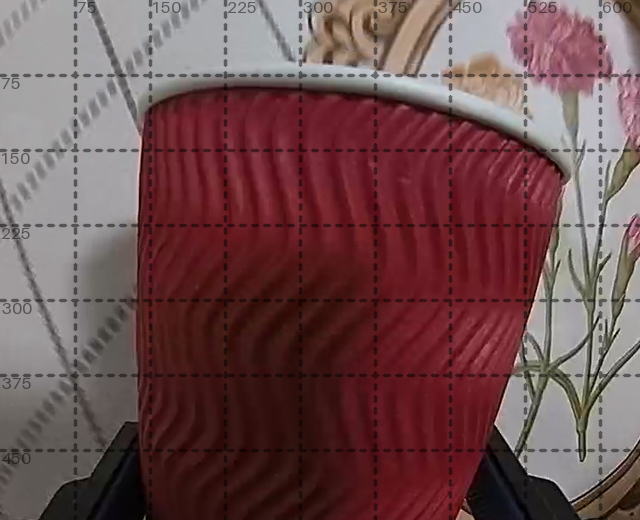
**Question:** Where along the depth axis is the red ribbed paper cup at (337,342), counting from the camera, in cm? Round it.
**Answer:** 7

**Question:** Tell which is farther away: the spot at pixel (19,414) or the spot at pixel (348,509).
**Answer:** spot at pixel (19,414)

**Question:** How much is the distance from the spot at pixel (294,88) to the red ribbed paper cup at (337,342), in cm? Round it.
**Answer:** 3

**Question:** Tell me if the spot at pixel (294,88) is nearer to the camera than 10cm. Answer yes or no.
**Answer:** Yes

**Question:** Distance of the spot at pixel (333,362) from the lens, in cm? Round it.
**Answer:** 7

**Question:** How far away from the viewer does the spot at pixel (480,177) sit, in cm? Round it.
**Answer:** 7

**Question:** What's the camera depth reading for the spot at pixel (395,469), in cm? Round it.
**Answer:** 7

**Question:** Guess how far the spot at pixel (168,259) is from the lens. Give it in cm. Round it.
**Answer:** 7

